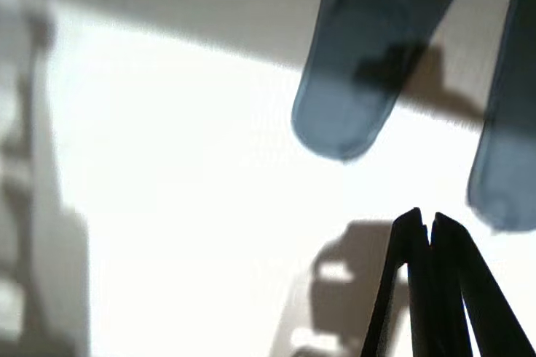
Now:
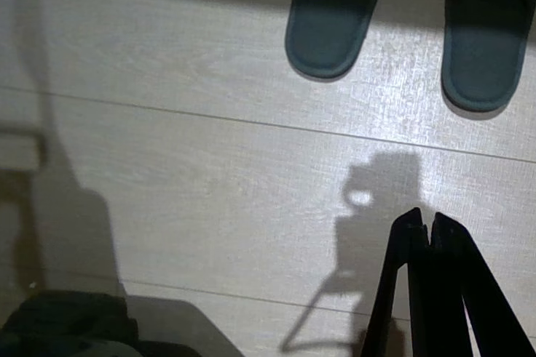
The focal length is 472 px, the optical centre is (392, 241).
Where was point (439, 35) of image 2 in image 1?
[477, 127]
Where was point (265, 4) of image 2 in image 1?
[275, 56]
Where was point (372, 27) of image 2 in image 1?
[398, 107]
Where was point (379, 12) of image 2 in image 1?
[408, 95]
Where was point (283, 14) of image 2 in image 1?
[296, 73]
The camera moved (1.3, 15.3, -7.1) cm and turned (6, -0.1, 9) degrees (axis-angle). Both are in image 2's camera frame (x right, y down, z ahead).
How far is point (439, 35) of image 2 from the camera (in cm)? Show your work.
In image 1: (477, 127)
Lens distortion: small
Corrected for the turn = (477, 127) rotated by (-6, 0.1, -9) degrees = (461, 166)
Shift in y = 166 - 35 = 131 px
Pixels from centre = 166 - 241 = -75 px
Depth = (focal length * move down - pixels from centre * move ahead) / shift = (472 * 15.3 - (-75) * (-7.1)) / 131 = (7221.6 - 532.5) / 131 = 6689.1 / 131 = 51.1 cm
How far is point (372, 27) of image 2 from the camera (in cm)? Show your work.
In image 1: (398, 107)
Lens distortion: small
Corrected for the turn = (398, 107) rotated by (-6, 0.1, -9) degrees = (382, 159)
Shift in y = 159 - 27 = 132 px
Pixels from centre = 159 - 241 = -82 px
Depth = (focal length * move down - pixels from centre * move ahead) / shift = (472 * 15.3 - (-82) * (-7.1)) / 132 = (7221.6 - 582.2) / 132 = 6639.4 / 132 = 50.3 cm
